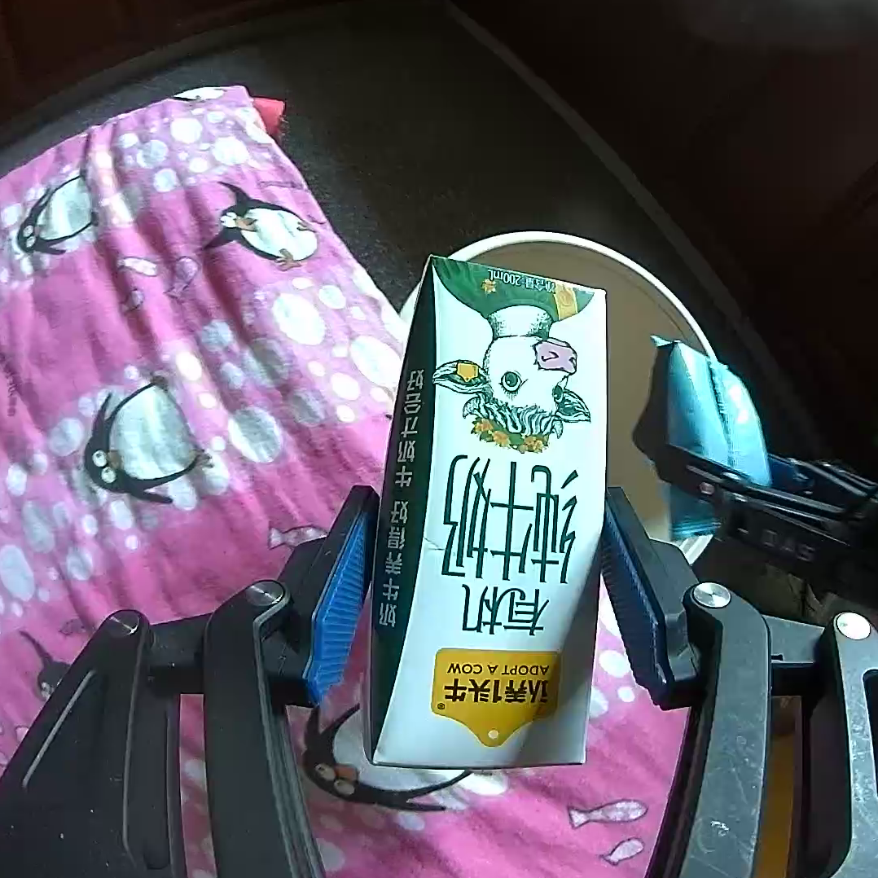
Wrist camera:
(1) Please work out how wide the milk carton is. In millimeters, please.
Solution: 47 millimeters
(2) I want to know how far the milk carton is from the camera. In millimeters, please.
Solution: 103 millimeters
(3) the depth at the pink penguin-print cloth in millimeters?
Solution: 165 millimeters
